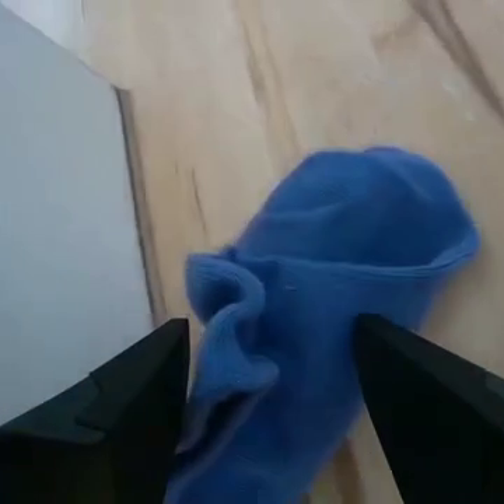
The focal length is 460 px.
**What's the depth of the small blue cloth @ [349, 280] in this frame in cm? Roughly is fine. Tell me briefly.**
Roughly 11 centimeters.

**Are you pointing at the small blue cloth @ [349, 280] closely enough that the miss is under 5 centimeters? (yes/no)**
Yes

